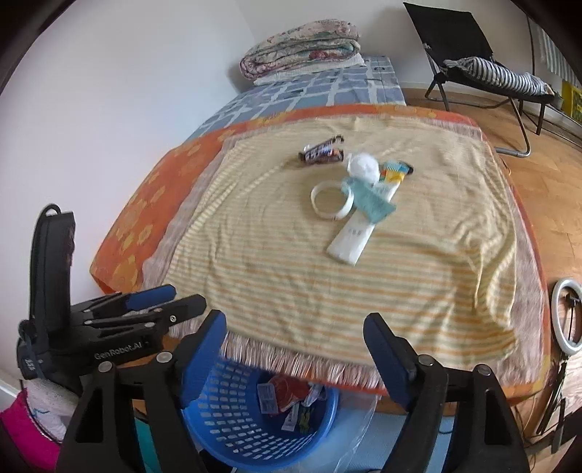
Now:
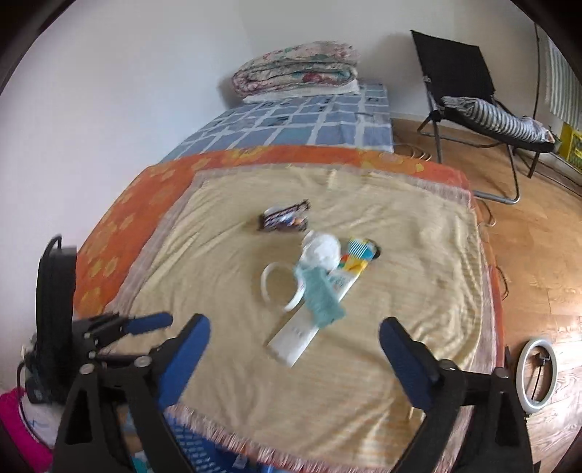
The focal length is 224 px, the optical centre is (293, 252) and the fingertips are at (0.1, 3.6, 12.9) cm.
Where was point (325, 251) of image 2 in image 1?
[367, 162]
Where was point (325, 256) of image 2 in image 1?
[367, 166]
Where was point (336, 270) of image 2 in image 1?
[378, 183]
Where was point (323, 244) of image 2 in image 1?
[363, 158]
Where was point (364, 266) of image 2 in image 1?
[402, 178]
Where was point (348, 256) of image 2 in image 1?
[386, 171]
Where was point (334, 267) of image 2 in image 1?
[376, 180]
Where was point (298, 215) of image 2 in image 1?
[335, 147]
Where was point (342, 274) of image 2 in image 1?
[384, 185]
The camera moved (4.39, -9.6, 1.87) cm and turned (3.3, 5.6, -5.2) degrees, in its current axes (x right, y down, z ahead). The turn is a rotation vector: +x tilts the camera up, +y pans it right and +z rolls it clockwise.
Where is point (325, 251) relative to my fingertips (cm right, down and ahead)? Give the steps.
Match in image 1: (367, 162)
Lens distortion: too large to triangulate
Estimated depth ≈ 28.0 cm
Right of the camera = (x - centre x) × depth / focal length = (325 - 293) × 28.0 / 224 = 4.0 cm
Down from the camera = (y - centre y) × depth / focal length = (251 - 252) × 28.0 / 224 = -0.1 cm
Offset = (right, down, depth) - fingertips = (4.0, -0.1, 28.0) - (0.1, 3.6, 12.9) = (3.9, -3.7, 15.1) cm
Would closing now pinch that exact spot? no
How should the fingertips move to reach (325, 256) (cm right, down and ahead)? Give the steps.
Match in image 1: (367, 166)
Lens distortion: too large to triangulate
Estimated depth ≈ 28.0 cm
Right of the camera = (x - centre x) × depth / focal length = (325 - 293) × 28.0 / 224 = 4.0 cm
Down from the camera = (y - centre y) × depth / focal length = (256 - 252) × 28.0 / 224 = 0.5 cm
Offset = (right, down, depth) - fingertips = (4.0, 0.5, 28.0) - (0.1, 3.6, 12.9) = (3.9, -3.1, 15.1) cm
Would closing now pinch that exact spot? no
